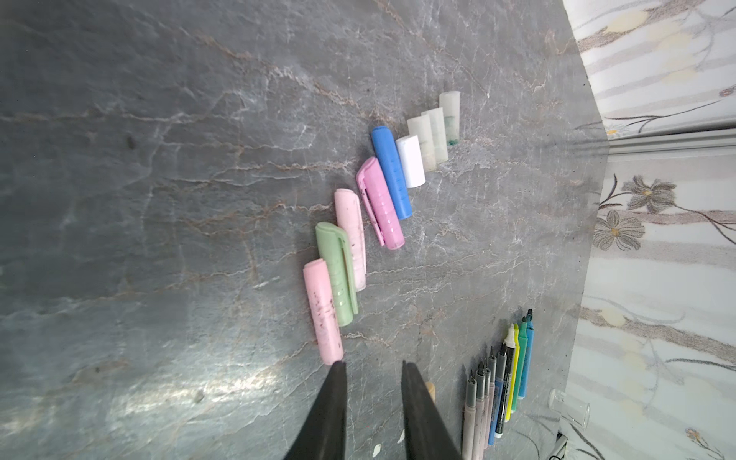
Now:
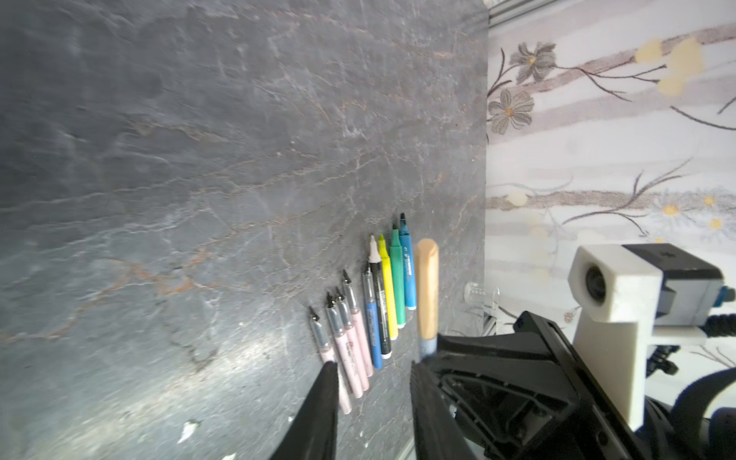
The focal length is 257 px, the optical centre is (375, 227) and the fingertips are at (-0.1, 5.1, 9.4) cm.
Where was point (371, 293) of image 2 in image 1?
[503, 373]
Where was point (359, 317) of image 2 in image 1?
[492, 391]
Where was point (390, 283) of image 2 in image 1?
[515, 369]
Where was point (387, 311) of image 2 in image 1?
[509, 393]
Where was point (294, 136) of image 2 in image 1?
[492, 240]
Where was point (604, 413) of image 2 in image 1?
out of view
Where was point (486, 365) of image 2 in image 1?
out of view
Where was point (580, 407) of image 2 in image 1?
out of view
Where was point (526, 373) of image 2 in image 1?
out of view
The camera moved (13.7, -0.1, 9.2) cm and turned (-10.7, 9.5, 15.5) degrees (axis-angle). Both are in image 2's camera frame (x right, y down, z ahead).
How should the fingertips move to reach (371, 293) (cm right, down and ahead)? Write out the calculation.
In image 1: (503, 373)
Lens distortion: small
Corrected for the turn = (503, 373) rotated by (10.7, -9.5, -15.5) degrees = (470, 280)
Disparity in x = 470 - 371 = 99 px
Pixels from centre = 470 - 375 = 95 px
Depth = (focal length * move right - pixels from centre * move ahead) / disparity = (257 * 13.7 - 95 * 9.2) / 99 = (3520.9 - 874) / 99 = 2646.9 / 99 = 26.7 cm
Right of the camera ≈ -0.4 cm
Down from the camera ≈ 6.5 cm
From the fingertips = (right, down, depth) - fingertips = (-0.4, 6.5, 26.7) - (-0.1, 5.1, 9.4) = (-0.3, 1.4, 17.3) cm
Is that point where the fingertips would close? no
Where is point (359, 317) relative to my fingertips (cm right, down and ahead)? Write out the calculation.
In image 1: (492, 391)
Lens distortion: small
Corrected for the turn = (492, 391) rotated by (10.7, -9.5, -15.5) degrees = (464, 297)
Disparity in x = 464 - 359 = 105 px
Pixels from centre = 464 - 375 = 89 px
Depth = (focal length * move right - pixels from centre * move ahead) / disparity = (257 * 13.7 - 89 * 9.2) / 105 = (3520.9 - 818.8) / 105 = 2702.1 / 105 = 25.7 cm
Right of the camera ≈ -1.6 cm
Down from the camera ≈ 8.4 cm
From the fingertips = (right, down, depth) - fingertips = (-1.6, 8.4, 25.7) - (-0.1, 5.1, 9.4) = (-1.5, 3.3, 16.3) cm
Is that point where the fingertips would close? no
